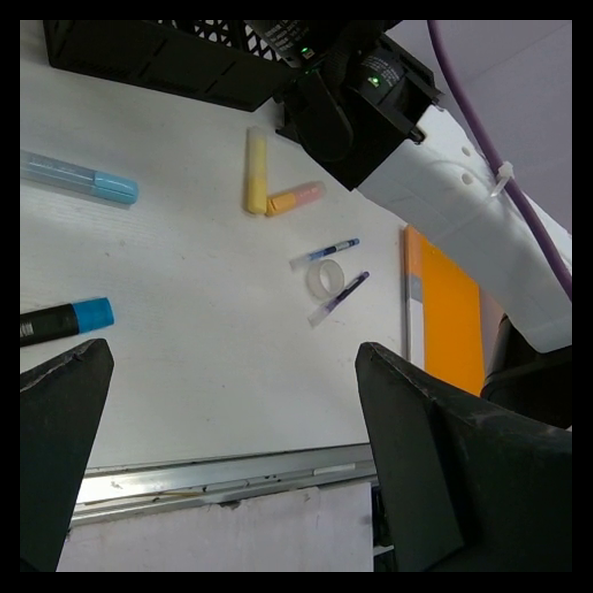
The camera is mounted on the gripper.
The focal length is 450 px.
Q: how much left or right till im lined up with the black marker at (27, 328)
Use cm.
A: left by 16.9 centimeters
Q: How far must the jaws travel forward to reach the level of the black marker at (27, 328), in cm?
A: around 12.3 centimeters
